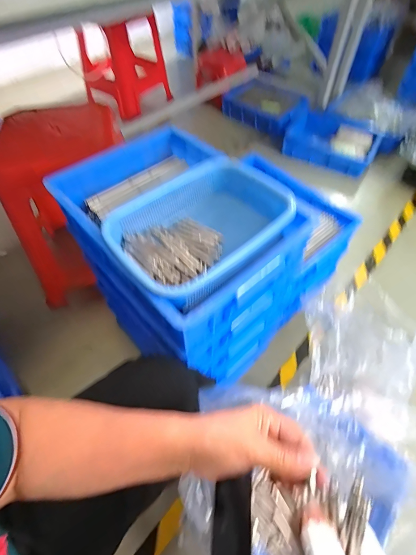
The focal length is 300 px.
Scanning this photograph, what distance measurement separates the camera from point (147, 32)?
1572 millimetres

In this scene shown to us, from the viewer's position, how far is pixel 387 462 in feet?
1.811

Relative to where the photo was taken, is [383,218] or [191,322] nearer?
[191,322]

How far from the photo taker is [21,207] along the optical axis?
3.265ft

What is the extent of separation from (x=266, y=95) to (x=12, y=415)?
1.757 m

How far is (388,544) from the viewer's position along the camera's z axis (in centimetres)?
53.6

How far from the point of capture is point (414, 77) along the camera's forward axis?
159.8 centimetres

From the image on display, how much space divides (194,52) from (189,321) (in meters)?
2.381

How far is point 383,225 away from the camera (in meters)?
1.236

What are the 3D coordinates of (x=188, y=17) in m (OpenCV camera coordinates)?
(-0.127, -1.739, 2.002)

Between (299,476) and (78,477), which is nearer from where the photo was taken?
(299,476)

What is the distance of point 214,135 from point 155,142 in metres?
1.054

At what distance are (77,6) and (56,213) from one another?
701mm

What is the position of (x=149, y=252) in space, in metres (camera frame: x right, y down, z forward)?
(-0.093, -0.040, 0.476)

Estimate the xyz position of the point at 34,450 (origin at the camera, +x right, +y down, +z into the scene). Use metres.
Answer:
(-0.170, 0.170, 0.293)

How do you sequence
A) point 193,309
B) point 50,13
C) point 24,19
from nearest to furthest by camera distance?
point 193,309, point 24,19, point 50,13

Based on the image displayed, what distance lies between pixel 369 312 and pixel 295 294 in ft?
0.794

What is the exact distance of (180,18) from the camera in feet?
6.850

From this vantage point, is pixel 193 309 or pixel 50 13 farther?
pixel 50 13

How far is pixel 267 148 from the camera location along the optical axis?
1.437 metres

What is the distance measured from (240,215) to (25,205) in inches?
29.69

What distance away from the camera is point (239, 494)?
866mm

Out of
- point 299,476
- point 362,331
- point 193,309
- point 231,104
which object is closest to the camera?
point 299,476
